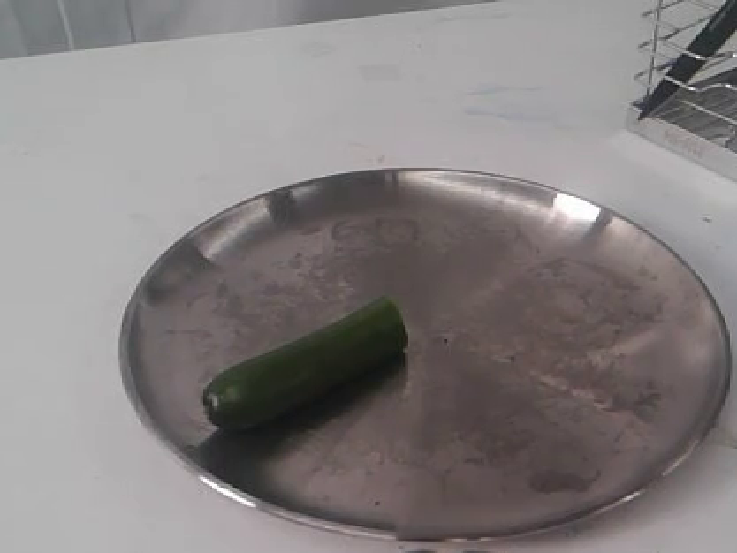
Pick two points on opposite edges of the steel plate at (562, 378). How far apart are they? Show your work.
Physical span: about 25.4 cm
Opposite edges: (121, 355), (729, 355)
Apparent span = 729 - 121 = 608 px
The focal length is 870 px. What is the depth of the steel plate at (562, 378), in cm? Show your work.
Depth = focal length * physical span / apparent span = 870 * 25.4 / 608 = 36.3 cm
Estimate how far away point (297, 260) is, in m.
0.428
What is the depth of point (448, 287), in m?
0.419
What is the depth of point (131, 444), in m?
0.332
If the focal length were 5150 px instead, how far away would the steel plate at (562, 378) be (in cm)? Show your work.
Depth = focal length * physical span / apparent span = 5150 * 25.4 / 608 = 215.1 cm
